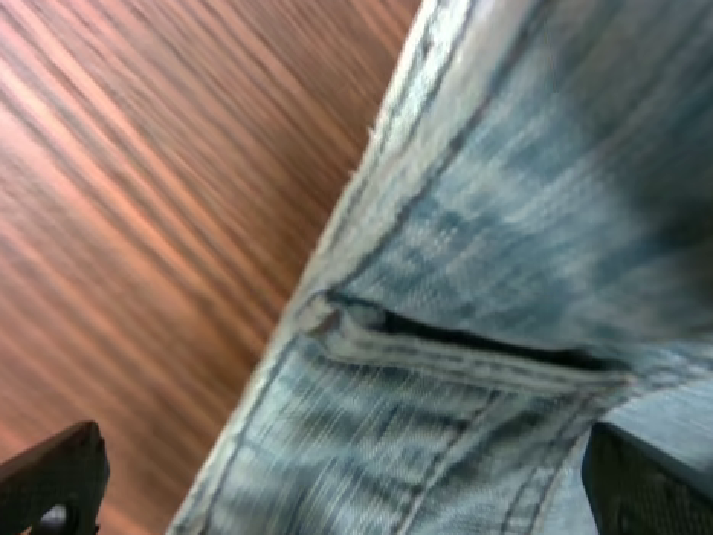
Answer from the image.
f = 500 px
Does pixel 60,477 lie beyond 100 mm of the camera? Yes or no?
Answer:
No
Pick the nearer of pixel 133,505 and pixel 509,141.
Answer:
Pixel 509,141
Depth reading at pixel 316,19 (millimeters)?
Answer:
~88 mm
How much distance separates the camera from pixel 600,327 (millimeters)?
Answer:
~118 mm
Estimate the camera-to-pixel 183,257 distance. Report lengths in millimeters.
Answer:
~107 mm
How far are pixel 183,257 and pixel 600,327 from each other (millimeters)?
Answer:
~98 mm
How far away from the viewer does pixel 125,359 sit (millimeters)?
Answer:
~119 mm
